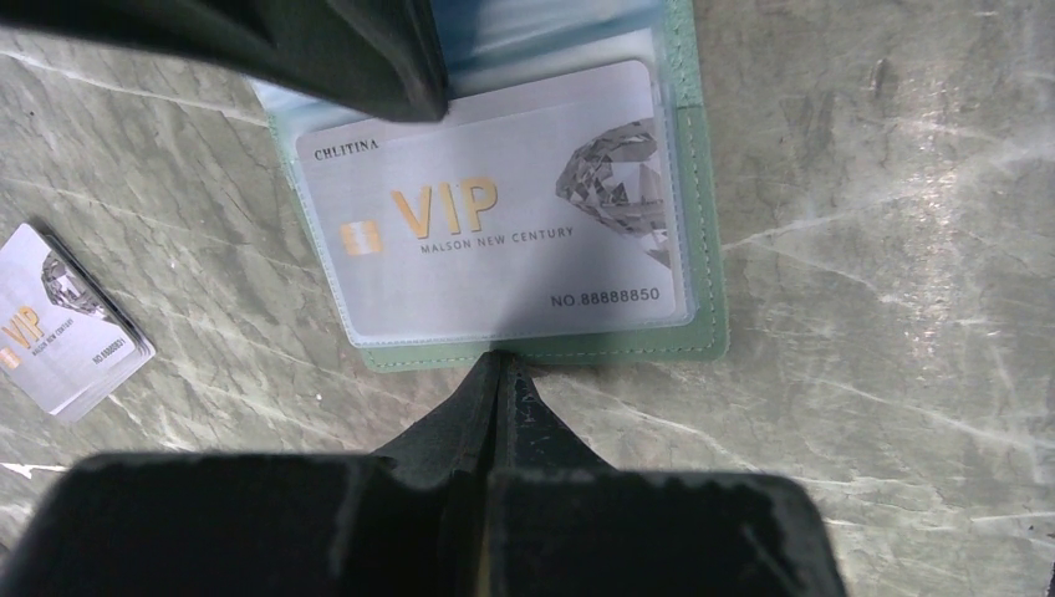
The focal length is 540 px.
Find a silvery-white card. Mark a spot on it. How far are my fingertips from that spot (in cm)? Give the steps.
Where the fingertips would meet: pixel (504, 365), depth: about 14.9 cm
Silvery-white card: pixel (493, 217), depth: about 12.6 cm
Ahead = object depth - fingertip depth = 12.6 - 14.9 = -2.3 cm
Right of the fingertips: about -0.2 cm
Down from the fingertips: about -3.7 cm
Total distance = sqrt(ahead^2 + right^2 + down^2) = sqrt((-2.3)^2 + (-0.2)^2 + (-3.7)^2) = 4.4 cm
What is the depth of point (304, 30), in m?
0.08
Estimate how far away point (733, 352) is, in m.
0.13
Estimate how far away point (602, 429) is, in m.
0.15
